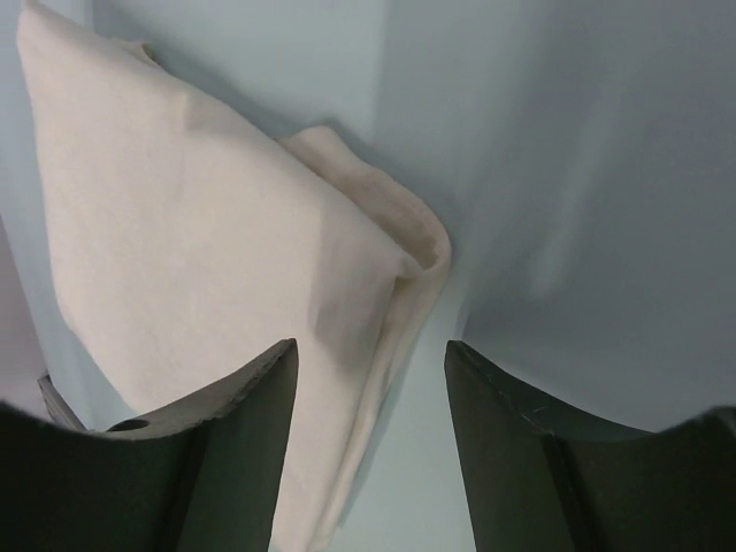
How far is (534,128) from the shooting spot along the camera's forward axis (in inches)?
4.67

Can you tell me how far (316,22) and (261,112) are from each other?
0.047 meters

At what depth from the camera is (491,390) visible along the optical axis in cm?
10.1

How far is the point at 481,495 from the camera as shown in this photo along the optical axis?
10.8 cm

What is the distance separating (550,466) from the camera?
2.67 inches

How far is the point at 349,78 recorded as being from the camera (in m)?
0.152

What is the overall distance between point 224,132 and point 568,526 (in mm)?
172

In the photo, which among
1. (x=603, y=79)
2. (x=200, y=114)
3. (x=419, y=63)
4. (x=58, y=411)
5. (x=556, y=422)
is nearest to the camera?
(x=556, y=422)

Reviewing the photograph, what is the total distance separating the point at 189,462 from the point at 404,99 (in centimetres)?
12.1

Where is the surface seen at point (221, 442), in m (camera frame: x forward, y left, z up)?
(0.084, 0.026, -0.029)

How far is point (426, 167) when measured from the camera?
14.5cm

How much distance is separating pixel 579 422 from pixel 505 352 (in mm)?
71

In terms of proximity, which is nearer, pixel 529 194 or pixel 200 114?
pixel 529 194

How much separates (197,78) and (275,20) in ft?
0.206

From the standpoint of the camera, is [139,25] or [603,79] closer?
[603,79]

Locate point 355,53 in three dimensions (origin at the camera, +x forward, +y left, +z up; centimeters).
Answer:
(14.7, 0.1, 7.9)

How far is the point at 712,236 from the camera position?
0.101 meters

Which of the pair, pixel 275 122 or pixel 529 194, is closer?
pixel 529 194

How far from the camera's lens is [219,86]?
0.201m

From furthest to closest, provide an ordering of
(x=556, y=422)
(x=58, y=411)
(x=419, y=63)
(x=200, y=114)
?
1. (x=58, y=411)
2. (x=200, y=114)
3. (x=419, y=63)
4. (x=556, y=422)

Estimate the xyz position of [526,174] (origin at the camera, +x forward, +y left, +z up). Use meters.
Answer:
(0.125, -0.048, 0.033)

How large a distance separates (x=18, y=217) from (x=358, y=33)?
0.528 meters

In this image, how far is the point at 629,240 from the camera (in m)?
0.113
